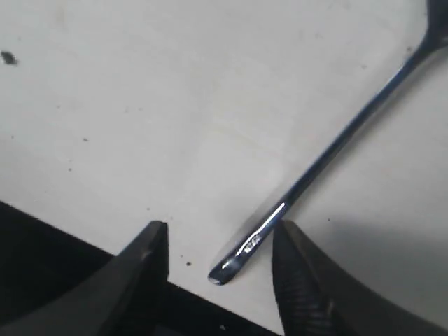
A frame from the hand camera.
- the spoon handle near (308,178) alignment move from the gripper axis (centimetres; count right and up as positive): [+3.3, +1.7]
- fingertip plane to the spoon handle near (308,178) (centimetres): 1.9
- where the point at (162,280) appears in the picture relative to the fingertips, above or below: below
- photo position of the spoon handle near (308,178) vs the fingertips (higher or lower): higher
